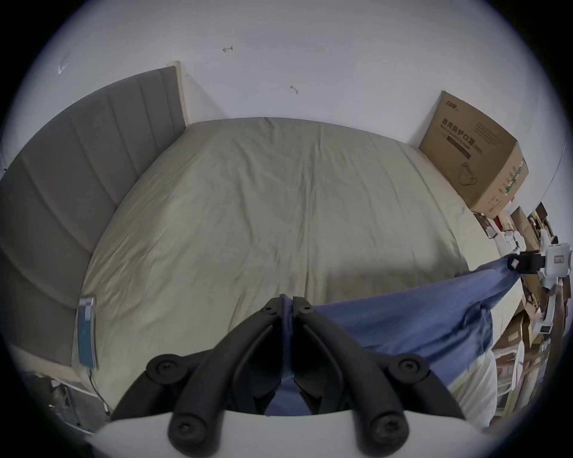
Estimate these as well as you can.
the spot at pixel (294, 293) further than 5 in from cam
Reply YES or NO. YES.
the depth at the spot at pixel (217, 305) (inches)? 9.4 in.
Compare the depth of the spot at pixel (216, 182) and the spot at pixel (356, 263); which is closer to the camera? The spot at pixel (356, 263).
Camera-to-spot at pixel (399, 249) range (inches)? 13.2 in.
